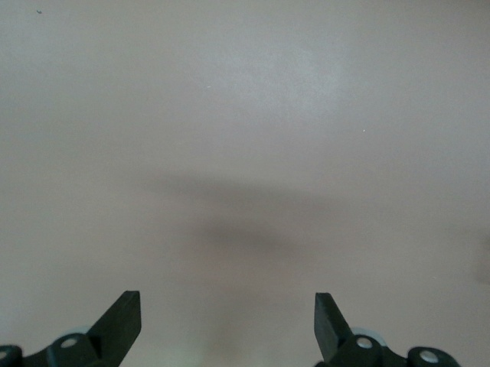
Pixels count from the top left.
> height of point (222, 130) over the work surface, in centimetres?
0.0 cm
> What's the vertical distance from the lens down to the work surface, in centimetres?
52.7 cm
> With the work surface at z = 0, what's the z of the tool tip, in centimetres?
37.9 cm
